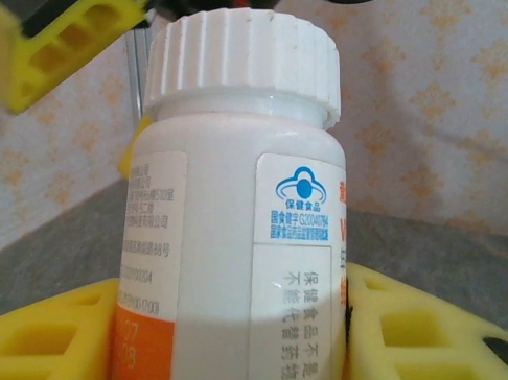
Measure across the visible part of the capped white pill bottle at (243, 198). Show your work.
Actual size ≈ 4.0 cm
Edges: (127, 198), (345, 198)
Size in pixels = 345 − 127 = 218 px
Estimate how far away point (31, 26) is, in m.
0.124
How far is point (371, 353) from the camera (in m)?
0.058
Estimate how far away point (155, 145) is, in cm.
7.2
